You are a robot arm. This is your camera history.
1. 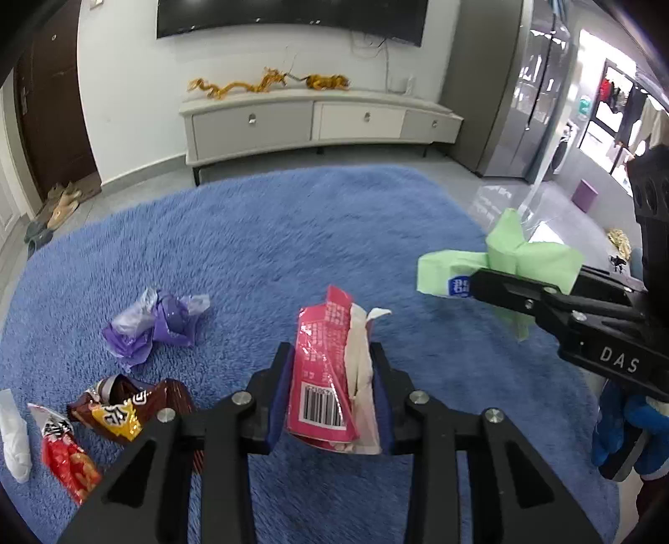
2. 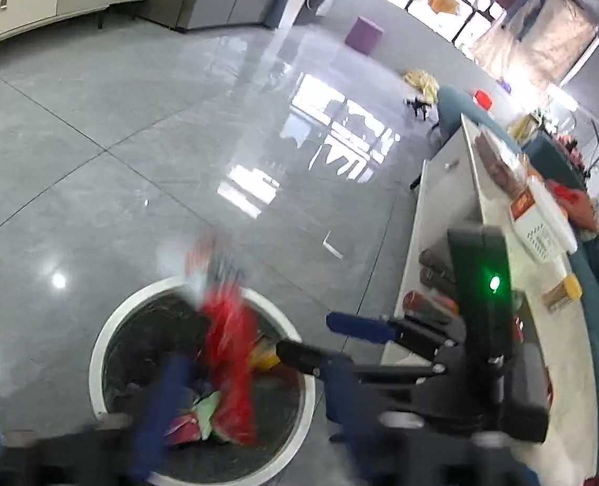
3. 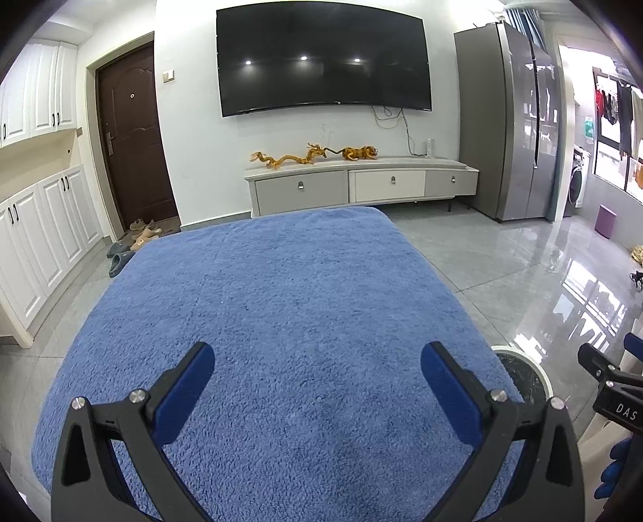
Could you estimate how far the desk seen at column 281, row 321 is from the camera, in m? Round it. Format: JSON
{"value_m": 0.28}

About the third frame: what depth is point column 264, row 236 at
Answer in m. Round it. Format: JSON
{"value_m": 0.46}

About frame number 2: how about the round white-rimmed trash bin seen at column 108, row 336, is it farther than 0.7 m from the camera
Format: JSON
{"value": false}

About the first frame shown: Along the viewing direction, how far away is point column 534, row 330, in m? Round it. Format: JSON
{"value_m": 0.17}

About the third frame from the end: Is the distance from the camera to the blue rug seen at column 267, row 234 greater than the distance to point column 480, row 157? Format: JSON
{"value": false}

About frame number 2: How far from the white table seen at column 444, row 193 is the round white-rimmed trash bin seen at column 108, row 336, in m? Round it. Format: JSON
{"value_m": 0.93}

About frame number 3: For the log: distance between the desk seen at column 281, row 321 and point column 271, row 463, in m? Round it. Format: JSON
{"value_m": 0.16}

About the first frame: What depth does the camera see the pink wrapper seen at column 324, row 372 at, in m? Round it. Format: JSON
{"value_m": 0.10}

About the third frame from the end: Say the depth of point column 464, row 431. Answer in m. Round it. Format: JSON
{"value_m": 0.06}

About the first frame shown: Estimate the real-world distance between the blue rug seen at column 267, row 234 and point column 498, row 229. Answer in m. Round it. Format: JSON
{"value_m": 0.17}

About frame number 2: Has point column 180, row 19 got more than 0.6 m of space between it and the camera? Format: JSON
{"value": true}

